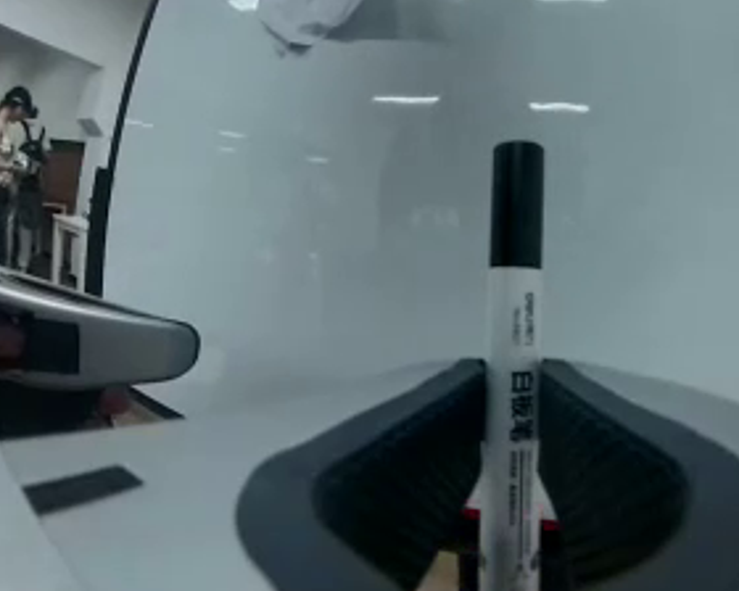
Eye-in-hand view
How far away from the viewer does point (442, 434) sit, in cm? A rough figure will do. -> 10 cm
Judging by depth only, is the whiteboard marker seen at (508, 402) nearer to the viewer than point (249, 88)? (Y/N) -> Y
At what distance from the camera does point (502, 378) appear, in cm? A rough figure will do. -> 12 cm
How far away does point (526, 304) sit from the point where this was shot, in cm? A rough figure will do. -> 11 cm
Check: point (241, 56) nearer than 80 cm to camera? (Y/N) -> Y
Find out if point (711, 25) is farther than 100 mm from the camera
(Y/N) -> Y
